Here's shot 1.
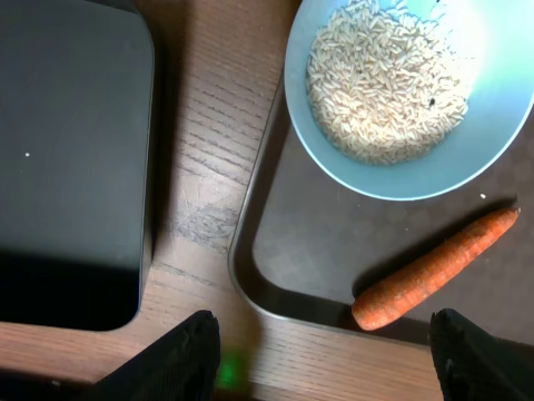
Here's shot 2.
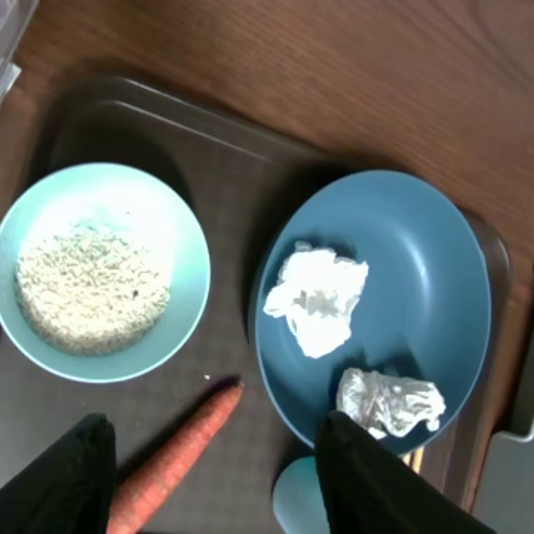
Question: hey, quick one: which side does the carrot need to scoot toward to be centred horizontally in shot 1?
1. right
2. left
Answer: 2

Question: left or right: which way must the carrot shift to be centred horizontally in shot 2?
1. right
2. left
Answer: 1

